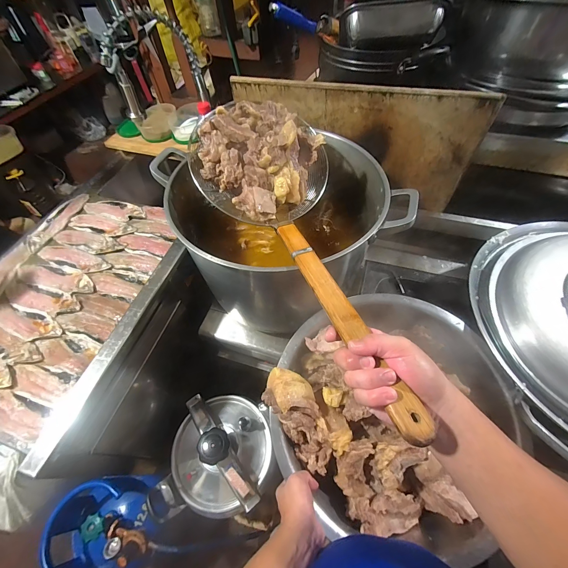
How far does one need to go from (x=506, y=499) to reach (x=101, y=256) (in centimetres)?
96.3

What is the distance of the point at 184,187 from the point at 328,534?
0.70m

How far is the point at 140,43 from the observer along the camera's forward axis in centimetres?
107.2

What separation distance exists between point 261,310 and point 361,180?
39.2 cm

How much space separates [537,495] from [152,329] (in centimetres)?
67.9

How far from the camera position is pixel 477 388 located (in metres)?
0.54

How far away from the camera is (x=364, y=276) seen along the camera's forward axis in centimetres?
83.2

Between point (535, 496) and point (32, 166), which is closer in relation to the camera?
point (535, 496)

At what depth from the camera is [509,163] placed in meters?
0.71

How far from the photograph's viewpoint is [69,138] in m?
1.89

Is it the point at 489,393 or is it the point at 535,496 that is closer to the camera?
the point at 535,496

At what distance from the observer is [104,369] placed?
0.53 meters

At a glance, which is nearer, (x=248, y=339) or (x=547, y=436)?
(x=547, y=436)

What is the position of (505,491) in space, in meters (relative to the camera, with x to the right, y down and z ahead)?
(0.207, 0.194, 0.259)

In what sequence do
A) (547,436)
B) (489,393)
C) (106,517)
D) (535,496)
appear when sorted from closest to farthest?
(535,496)
(547,436)
(489,393)
(106,517)

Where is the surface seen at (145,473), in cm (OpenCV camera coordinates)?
(-45.5, 62.5, 91.3)

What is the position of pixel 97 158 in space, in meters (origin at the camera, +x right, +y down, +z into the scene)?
(-1.227, -0.824, 1.825)

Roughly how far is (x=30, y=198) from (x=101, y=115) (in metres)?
0.79

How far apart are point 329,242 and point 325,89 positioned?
0.35 meters

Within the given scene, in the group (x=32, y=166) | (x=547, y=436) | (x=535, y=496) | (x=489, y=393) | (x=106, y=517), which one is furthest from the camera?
(x=32, y=166)

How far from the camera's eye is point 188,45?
70.4cm

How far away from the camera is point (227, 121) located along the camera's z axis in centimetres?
51.7

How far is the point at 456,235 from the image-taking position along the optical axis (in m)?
0.78
